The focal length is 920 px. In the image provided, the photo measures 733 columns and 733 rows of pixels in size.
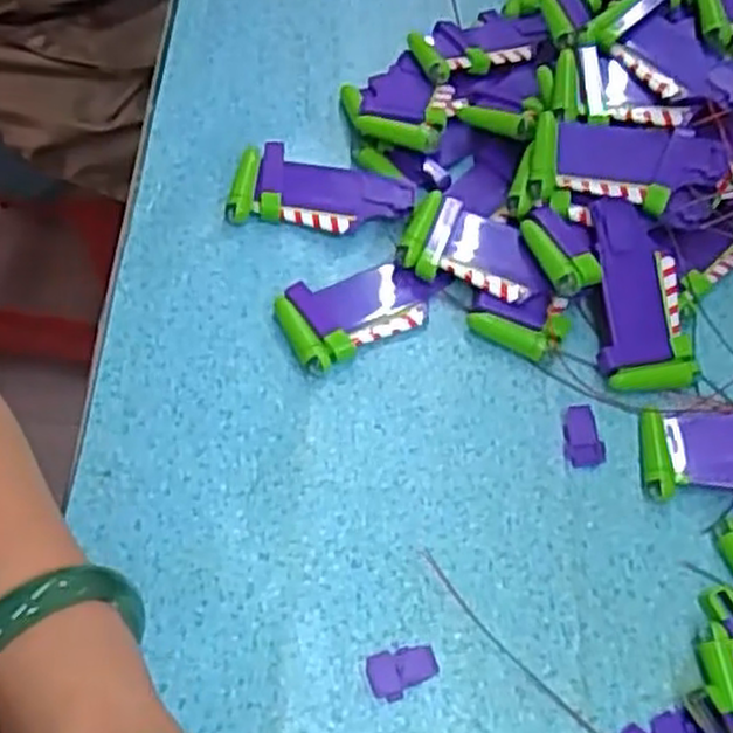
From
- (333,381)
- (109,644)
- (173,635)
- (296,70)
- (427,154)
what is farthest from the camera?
(296,70)

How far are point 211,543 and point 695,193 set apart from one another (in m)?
0.273

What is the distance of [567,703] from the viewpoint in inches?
14.09

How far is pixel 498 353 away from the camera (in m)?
0.428

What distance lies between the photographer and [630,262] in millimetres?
424

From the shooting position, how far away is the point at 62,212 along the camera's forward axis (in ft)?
4.032

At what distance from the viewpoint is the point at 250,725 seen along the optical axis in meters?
0.349

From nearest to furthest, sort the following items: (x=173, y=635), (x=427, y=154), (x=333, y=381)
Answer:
(x=173, y=635), (x=333, y=381), (x=427, y=154)

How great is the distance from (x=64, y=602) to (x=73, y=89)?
54.3 centimetres

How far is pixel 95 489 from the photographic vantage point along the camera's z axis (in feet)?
1.272

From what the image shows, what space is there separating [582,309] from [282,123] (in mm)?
189

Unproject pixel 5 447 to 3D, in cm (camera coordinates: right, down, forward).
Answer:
(-13.5, 3.0, 34.3)

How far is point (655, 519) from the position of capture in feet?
1.299

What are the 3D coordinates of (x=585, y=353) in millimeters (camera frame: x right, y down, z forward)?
(102, -7, 429)

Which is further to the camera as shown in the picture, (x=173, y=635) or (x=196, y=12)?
(x=196, y=12)

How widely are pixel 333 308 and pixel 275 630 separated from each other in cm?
15.0

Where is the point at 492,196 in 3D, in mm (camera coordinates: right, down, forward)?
(64, -87, 466)

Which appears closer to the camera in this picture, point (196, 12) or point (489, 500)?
point (489, 500)

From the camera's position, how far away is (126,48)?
2.334 feet

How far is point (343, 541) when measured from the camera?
1.256ft

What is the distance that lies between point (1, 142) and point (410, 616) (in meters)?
0.602

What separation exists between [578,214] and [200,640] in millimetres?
256

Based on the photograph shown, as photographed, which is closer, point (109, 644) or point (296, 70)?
point (109, 644)
